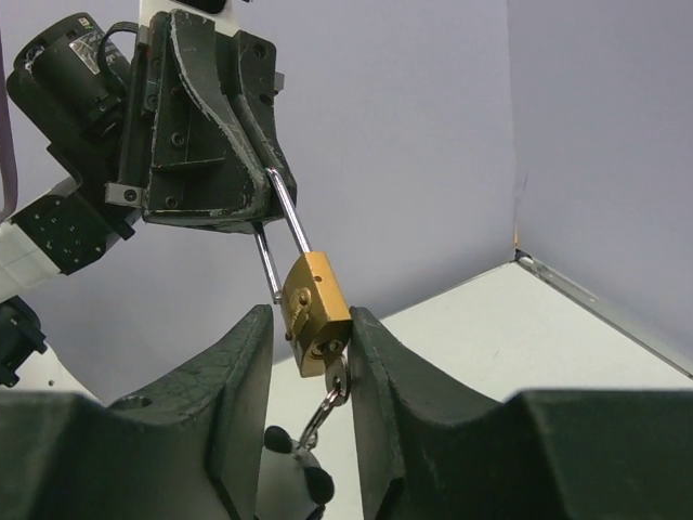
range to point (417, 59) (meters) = 0.77
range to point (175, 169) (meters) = 0.21
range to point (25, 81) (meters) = 0.26
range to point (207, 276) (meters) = 0.80
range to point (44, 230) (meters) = 0.32
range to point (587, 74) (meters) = 0.71
